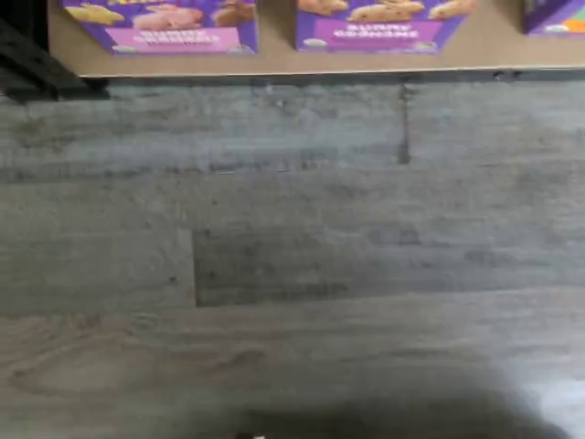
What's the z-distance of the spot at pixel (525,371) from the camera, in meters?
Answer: Estimated at 0.600 meters.
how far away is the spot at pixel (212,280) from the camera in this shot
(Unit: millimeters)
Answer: I'd estimate 595 millimeters.
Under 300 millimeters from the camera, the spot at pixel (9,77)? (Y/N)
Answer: N.
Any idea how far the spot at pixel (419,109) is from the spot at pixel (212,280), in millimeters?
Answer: Best guess: 292 millimeters.
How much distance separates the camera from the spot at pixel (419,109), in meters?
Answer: 0.606 meters or so.
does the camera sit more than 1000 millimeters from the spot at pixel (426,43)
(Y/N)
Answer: N.
